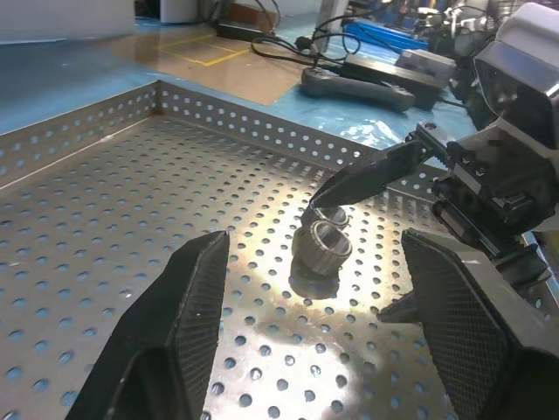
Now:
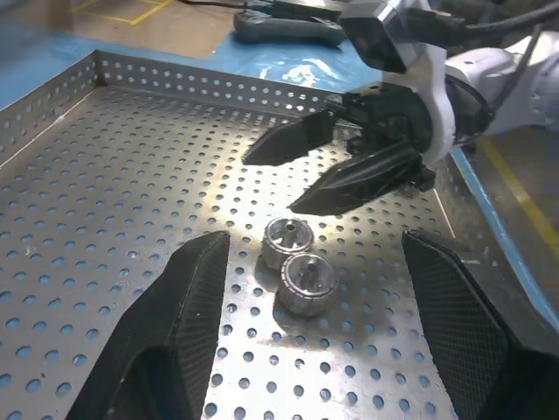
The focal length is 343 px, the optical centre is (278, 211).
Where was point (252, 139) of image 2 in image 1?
[293, 189]
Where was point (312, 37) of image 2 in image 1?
[377, 99]
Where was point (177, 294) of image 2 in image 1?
on the gripper
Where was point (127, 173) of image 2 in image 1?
[151, 202]
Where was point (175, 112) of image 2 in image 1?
[220, 149]
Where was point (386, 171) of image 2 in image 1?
hidden
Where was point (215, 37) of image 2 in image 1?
[280, 87]
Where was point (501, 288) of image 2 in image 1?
on the gripper
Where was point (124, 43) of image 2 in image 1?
[192, 80]
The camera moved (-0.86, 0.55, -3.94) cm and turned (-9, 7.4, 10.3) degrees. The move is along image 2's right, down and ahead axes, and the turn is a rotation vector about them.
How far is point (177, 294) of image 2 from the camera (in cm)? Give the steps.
Match in image 1: it moves with the camera, so can't triangulate
Estimated depth: about 6.9 cm
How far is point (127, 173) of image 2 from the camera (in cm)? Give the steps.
Match in image 1: (151, 202)
Lens distortion: small
Without the rotation = (151, 202) rotated by (9, -7.4, -10.3) degrees = (92, 174)
Disparity in x = 92 - 127 = -35 px
Pixels from centre = 92 - 278 = -186 px
Depth = (focal length * move right - pixels from centre * move ahead) / disparity = (343 * (-0.86) - (-186) * (-3.94)) / (-35) = (-294.98 - 732.84) / (-35) = -1027.82 / (-35) = 29.4 cm
